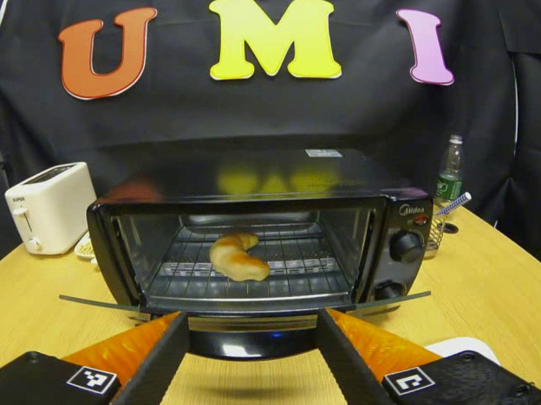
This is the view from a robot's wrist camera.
Q: Depth estimate for the toaster near (51, 207), please. I need it in inches. Tell me briefly.
A: 15.8 in.
Q: Say which is nearer to the lens: the bottle near (448, 179) or the electric oven near (400, 228). Tell me briefly.
A: It's the electric oven.
Q: For this image, determine the depth of the point at (407, 270). I need it in inches. Tell me briefly.
A: It's roughly 10.5 in from the lens.
Q: Does the point at (420, 376) lie farther from the camera than the point at (342, 206)? True or false?
A: False
Q: Tell me how far it is between the point at (420, 376) and the toaster near (51, 207). I need it in inches. Tell me briefly.
A: approx 22.5 in
